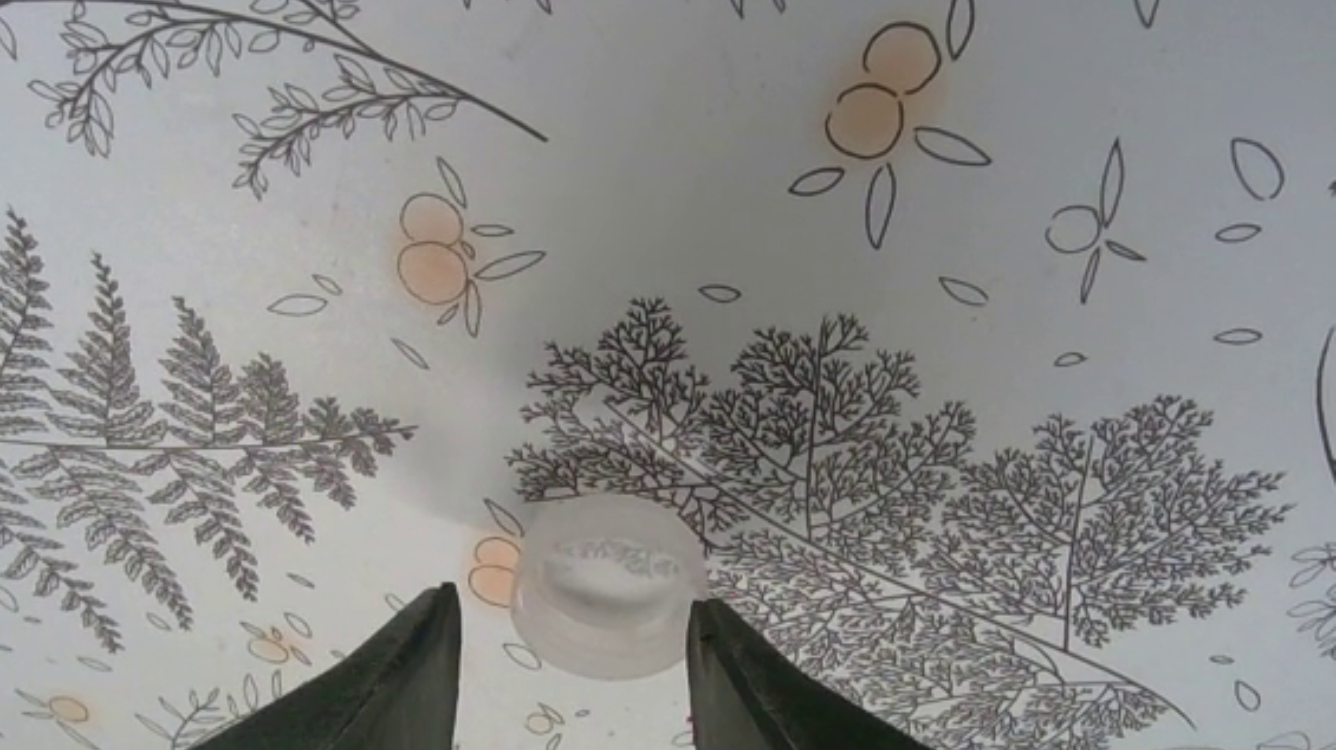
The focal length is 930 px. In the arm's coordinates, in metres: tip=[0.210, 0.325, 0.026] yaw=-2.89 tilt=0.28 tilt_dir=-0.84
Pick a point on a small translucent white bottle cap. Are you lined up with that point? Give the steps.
Small translucent white bottle cap: pixel (613, 566)
Where the gripper would land: (585, 553)
Error right in the picture ≈ 0.005 m
Error up in the picture ≈ -0.002 m
Picture right, in the arm's axes = (cos(yaw), sin(yaw)) = (cos(-2.89), sin(-2.89)) = (-0.969, -0.249)
Picture up, in the arm's axes = (-sin(yaw), cos(yaw)) = (0.249, -0.969)
Move = error right × picture right + error up × picture up = 0.005 × (-0.969, -0.249) + (-0.002) × (0.249, -0.969) = (-0.005, 0.001) m
Target = tip + move = (0.210, 0.325) + (-0.005, 0.001) = (0.205, 0.326) m
Length of the move = √((-0.005)² + 0.001²) = 0.005 m
Lined up (within 0.02 m)? 0.005 < 0.02, so yes
